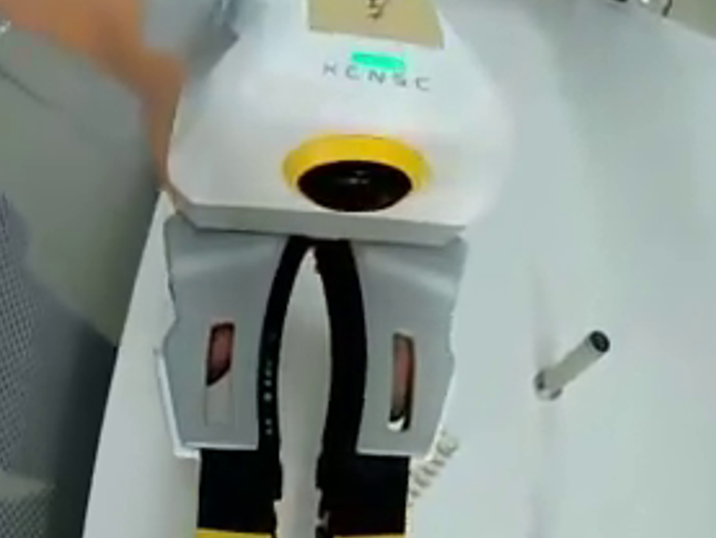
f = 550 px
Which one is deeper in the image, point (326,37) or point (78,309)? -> Point (78,309)
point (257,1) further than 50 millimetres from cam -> Yes
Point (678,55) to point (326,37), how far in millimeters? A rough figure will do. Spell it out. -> Five hundred ninety-six millimetres
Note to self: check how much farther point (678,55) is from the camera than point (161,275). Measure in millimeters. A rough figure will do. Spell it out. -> Two hundred twenty-five millimetres
